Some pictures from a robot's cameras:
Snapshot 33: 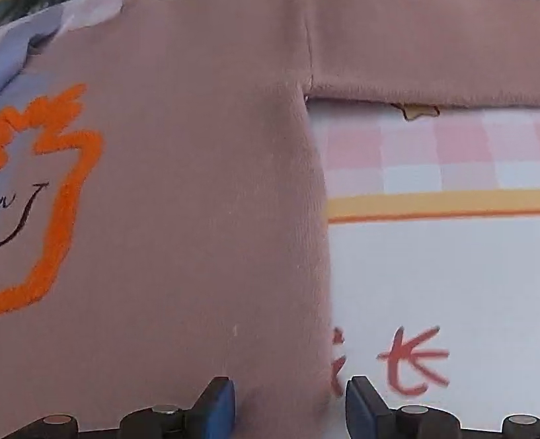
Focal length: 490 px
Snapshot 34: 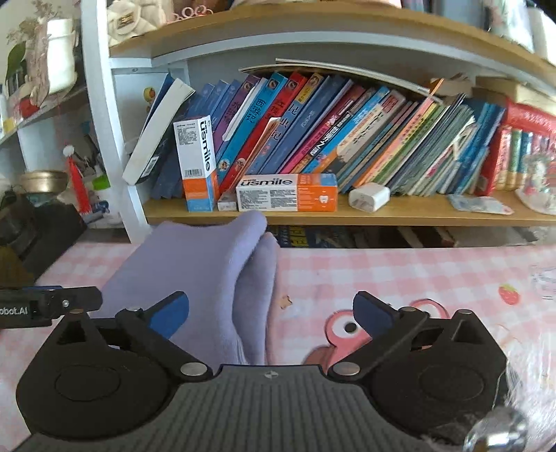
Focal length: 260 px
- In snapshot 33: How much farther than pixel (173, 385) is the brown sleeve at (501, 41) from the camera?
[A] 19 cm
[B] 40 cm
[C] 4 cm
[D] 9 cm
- D
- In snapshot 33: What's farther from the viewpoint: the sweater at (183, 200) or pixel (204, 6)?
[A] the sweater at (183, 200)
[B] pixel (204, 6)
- B
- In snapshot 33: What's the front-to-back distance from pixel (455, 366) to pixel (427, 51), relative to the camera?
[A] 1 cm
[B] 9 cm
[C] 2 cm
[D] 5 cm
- B
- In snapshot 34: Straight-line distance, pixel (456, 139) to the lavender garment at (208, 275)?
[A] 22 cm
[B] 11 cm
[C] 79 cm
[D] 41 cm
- D
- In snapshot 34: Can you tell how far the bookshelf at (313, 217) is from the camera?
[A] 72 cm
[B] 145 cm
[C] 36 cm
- C
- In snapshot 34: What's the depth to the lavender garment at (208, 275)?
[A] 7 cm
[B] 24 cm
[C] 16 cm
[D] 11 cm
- B
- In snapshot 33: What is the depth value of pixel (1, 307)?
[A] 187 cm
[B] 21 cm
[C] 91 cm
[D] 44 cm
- B
